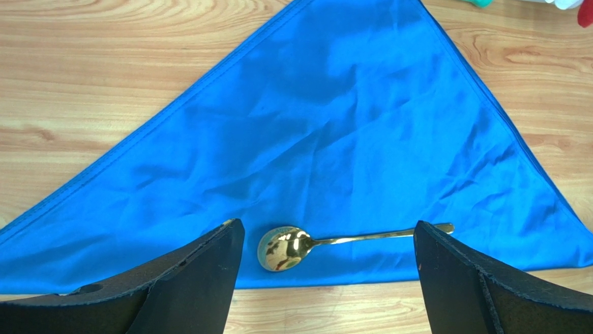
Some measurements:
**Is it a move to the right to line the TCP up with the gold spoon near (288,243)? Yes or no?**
no

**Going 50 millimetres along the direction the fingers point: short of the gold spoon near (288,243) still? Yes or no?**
yes

